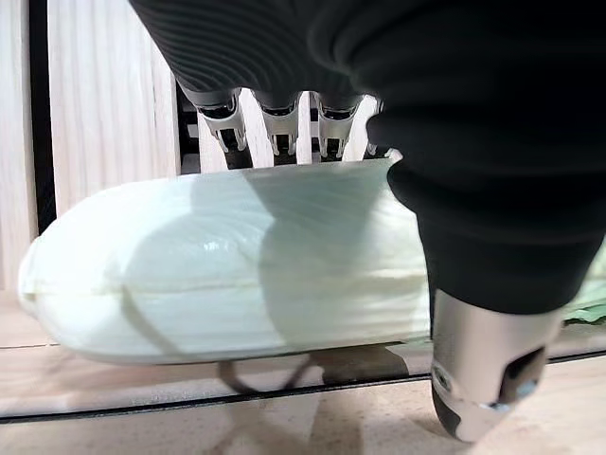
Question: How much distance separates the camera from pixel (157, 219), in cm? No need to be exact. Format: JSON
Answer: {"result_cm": 9}

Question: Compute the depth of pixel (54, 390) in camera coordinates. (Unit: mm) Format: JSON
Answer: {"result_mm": 96}

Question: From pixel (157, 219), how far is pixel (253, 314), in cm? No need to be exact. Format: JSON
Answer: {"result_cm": 4}

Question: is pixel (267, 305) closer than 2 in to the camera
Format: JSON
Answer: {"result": false}

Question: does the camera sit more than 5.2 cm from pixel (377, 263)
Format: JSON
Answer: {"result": true}

